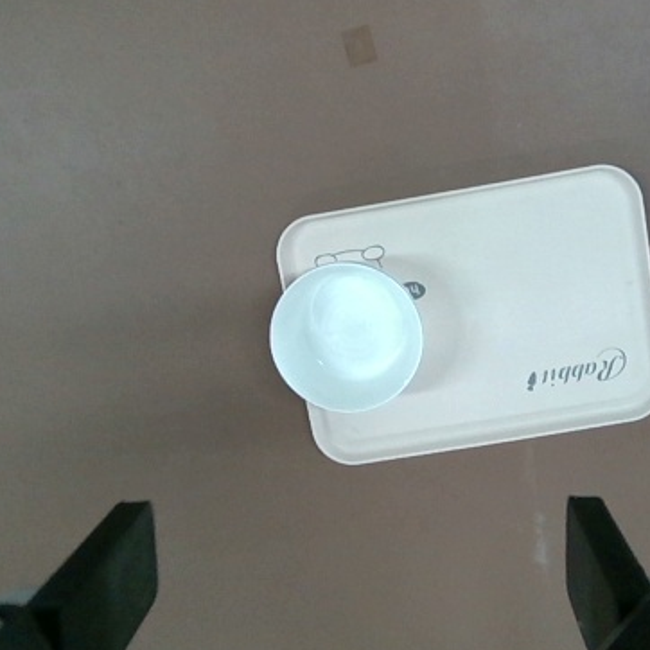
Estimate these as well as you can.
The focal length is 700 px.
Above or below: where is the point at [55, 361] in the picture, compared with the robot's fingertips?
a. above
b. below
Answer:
a
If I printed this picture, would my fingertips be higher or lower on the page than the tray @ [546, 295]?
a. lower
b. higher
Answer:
a
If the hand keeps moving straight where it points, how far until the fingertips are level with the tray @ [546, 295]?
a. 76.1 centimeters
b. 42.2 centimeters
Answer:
b
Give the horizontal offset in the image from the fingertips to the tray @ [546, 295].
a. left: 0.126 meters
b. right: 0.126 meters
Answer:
b
